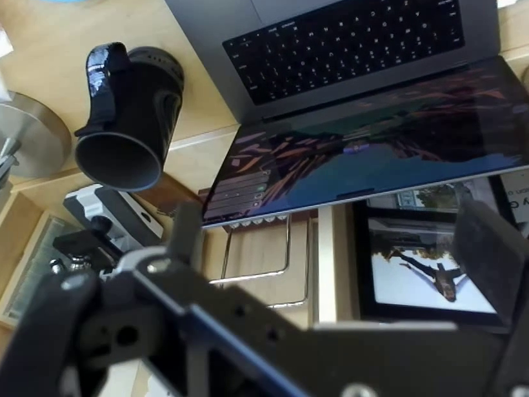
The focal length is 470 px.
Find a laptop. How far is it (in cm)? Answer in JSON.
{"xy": [339, 21], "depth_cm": 57.2}
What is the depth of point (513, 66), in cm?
59.1
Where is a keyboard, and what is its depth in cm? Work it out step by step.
Location: (393, 24)
Edges: (241, 79), (458, 4)
Size in the image = √((458 - 241)² + (79 - 4)²) = 230 px
True size ≈ 27.5 cm
Distance from the camera = focal length · true size / size in the image = 470 · 27.5 / 230 = 56.2 cm
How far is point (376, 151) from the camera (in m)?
0.508
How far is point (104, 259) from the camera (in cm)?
79.4
